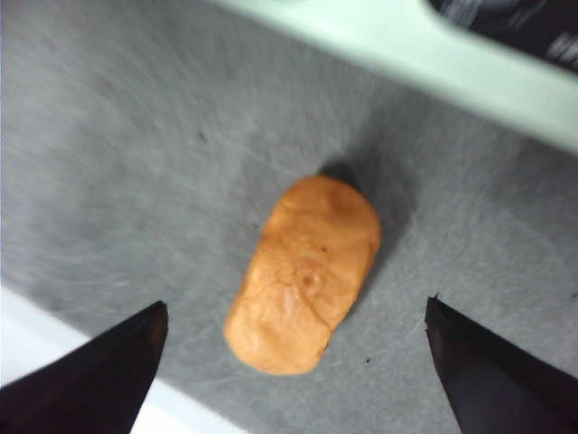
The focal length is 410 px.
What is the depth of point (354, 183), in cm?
20.6
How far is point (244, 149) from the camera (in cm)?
21.7
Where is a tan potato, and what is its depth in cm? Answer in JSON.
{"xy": [318, 246], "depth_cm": 16.5}
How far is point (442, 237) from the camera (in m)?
0.199
